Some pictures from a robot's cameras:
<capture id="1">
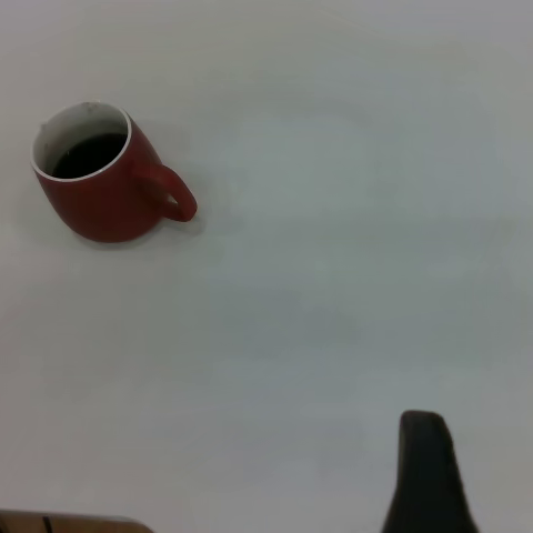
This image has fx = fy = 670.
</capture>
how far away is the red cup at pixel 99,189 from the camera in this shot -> 19.8 inches
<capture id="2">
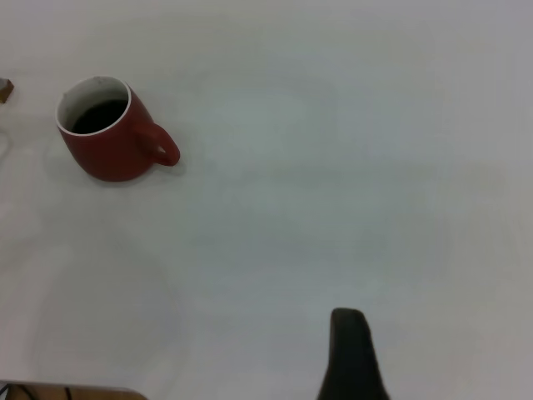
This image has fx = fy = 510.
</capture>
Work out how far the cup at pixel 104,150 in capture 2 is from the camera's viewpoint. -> 20.2 inches
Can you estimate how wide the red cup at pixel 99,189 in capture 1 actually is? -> 4.5 inches
